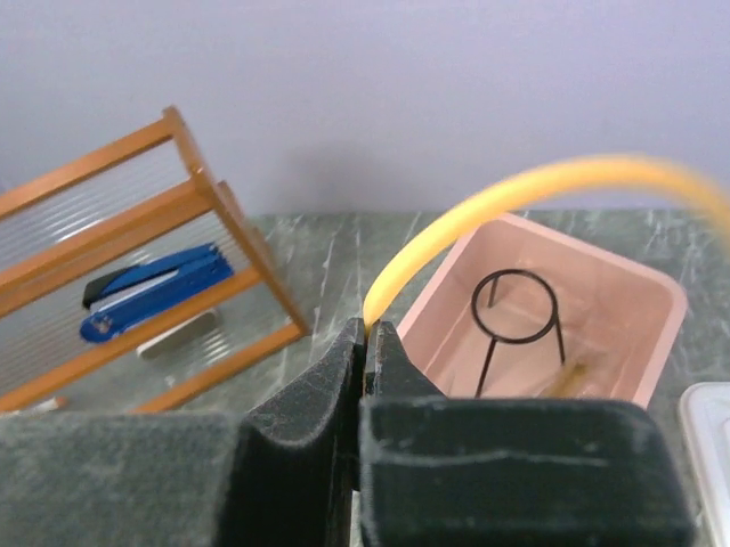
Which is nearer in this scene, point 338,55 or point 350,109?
point 338,55

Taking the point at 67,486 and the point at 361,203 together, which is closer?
the point at 67,486

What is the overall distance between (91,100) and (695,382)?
0.785 meters

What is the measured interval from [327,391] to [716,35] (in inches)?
21.44

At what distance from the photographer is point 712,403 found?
1.618 feet

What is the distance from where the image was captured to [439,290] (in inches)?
19.05

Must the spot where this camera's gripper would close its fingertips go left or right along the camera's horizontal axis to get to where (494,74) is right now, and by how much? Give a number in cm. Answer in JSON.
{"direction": "right", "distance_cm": 13.5}

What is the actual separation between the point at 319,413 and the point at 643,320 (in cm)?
49.5

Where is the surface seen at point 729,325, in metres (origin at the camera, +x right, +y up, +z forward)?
(0.420, -0.060, 0.544)

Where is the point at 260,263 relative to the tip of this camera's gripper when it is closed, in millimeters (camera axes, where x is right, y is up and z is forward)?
(-103, 27, 339)

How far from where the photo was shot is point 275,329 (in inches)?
25.83

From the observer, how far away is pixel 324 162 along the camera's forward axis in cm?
66.3

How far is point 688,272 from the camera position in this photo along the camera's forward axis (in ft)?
1.921

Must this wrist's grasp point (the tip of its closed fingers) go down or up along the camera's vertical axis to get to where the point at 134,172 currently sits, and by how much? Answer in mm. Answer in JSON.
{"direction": "up", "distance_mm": 112}

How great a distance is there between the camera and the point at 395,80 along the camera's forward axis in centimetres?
54.0

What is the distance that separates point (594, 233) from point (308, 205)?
40.7 centimetres

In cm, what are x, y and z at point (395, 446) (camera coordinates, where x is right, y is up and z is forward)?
(0.2, -1.2, 3.3)

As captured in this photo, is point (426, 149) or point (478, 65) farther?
point (426, 149)

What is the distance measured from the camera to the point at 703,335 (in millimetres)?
543

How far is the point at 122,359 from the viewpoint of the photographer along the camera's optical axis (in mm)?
675

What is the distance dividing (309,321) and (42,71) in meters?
0.437

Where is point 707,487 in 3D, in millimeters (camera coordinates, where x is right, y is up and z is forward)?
(330, -206, 455)

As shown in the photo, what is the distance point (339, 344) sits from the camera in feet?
0.400

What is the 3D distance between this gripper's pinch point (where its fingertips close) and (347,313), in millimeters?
501

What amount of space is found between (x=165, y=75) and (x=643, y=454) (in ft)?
2.127

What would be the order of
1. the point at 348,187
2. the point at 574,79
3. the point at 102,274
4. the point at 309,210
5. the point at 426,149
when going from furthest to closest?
the point at 309,210
the point at 348,187
the point at 426,149
the point at 102,274
the point at 574,79

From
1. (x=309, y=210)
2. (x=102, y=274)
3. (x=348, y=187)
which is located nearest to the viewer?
(x=102, y=274)
